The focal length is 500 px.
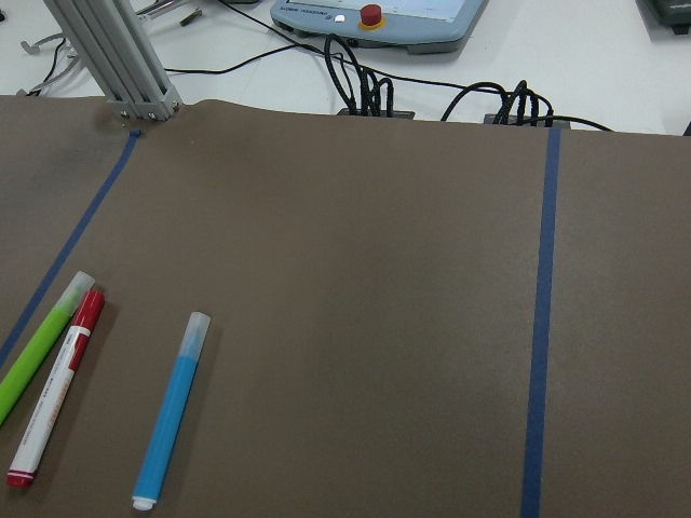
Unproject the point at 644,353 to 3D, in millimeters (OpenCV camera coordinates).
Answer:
(195, 63, 324)

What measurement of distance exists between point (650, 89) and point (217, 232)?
21.06 inches

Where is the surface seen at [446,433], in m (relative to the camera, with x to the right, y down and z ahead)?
(0.064, 0.111, 0.315)

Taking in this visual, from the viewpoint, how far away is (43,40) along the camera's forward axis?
0.83 m

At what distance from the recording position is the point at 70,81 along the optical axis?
77.1 cm

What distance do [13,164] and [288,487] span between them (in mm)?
446

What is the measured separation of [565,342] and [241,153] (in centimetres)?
32.7

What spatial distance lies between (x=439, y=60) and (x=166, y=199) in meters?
0.42

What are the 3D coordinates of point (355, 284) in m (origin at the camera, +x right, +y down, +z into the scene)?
(0.008, 0.021, 0.383)

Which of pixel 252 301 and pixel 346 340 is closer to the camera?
pixel 346 340

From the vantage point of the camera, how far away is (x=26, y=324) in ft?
1.33

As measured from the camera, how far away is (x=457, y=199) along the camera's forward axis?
1.357ft

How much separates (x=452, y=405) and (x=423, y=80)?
1.545 feet

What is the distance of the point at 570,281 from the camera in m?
0.36

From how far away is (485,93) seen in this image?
619 millimetres

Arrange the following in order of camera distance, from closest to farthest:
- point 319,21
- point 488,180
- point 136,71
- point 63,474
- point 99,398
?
1. point 63,474
2. point 99,398
3. point 488,180
4. point 136,71
5. point 319,21

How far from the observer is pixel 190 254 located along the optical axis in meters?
0.42

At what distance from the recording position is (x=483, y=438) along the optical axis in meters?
0.31

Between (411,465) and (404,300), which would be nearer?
(411,465)

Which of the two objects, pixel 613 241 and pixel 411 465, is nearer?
pixel 411 465

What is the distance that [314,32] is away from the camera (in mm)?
716

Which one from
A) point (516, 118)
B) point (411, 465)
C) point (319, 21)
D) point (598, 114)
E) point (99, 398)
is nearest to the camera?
point (411, 465)

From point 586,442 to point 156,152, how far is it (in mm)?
444
